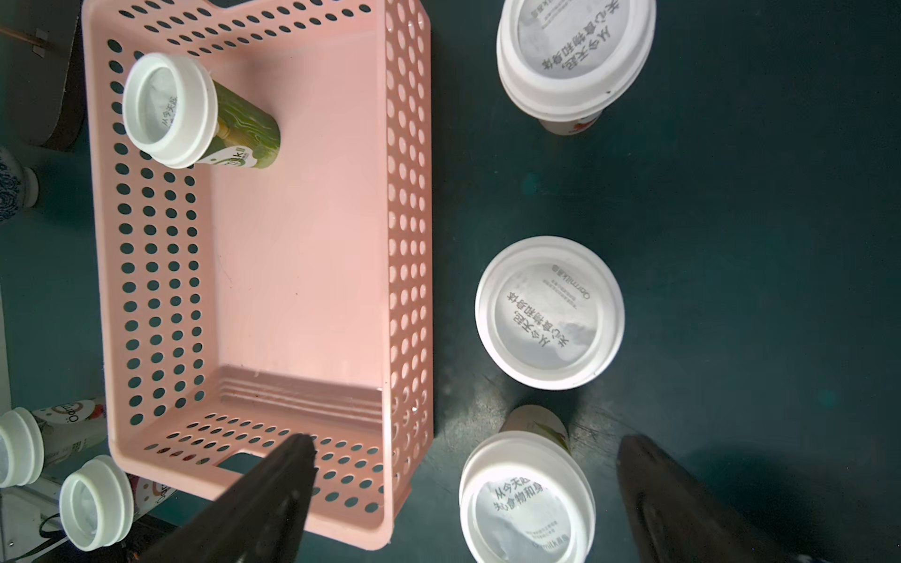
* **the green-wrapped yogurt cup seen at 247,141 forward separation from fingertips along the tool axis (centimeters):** 20.9
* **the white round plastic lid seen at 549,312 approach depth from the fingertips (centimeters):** 7.2
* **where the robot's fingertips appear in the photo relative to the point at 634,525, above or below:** above
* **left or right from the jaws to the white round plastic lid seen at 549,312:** right
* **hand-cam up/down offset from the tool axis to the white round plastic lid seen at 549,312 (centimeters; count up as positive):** +0.2
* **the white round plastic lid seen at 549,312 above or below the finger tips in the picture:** above
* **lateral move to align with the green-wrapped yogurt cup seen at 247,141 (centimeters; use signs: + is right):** -17.2
